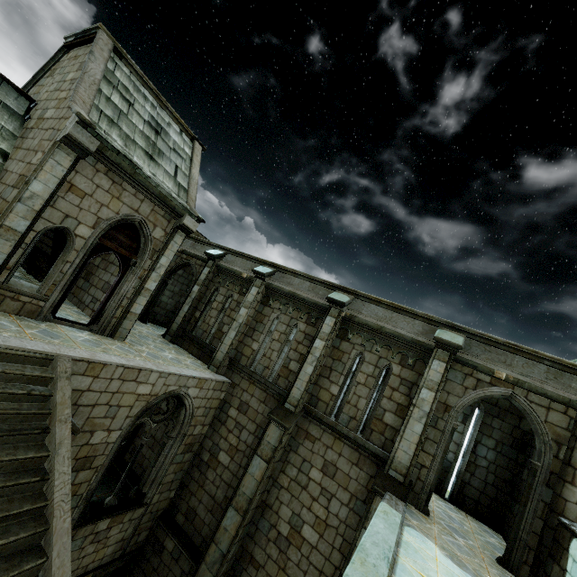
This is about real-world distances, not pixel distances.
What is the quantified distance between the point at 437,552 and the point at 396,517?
886mm

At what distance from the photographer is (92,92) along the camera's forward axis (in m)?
7.73

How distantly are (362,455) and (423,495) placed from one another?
1.79 metres

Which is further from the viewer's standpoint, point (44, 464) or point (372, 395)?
point (372, 395)

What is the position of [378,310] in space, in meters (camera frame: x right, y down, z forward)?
(3.20, 0.79, 10.29)

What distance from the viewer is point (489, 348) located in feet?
28.0

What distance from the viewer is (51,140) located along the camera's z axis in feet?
23.4

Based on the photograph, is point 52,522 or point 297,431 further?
point 297,431

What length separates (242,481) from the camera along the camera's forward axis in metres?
9.34

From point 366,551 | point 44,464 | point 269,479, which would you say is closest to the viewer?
point 366,551

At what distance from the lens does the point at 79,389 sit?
6.80 m

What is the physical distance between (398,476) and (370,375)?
2866 millimetres

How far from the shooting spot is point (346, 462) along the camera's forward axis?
8984 mm

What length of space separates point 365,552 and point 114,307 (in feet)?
29.3

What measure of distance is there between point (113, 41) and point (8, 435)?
10745 millimetres

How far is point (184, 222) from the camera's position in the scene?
988 centimetres

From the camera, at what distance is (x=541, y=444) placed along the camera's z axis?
7297 mm

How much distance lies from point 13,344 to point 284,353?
8.02 metres

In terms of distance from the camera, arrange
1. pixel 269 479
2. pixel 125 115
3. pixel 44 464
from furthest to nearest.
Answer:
1. pixel 269 479
2. pixel 125 115
3. pixel 44 464

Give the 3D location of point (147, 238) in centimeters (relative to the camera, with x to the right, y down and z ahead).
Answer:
(-458, -163, 938)

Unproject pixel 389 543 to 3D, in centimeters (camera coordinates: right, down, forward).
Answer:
(179, 450, 510)

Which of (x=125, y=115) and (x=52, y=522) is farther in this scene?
(x=125, y=115)

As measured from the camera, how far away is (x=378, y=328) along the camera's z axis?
9836 mm
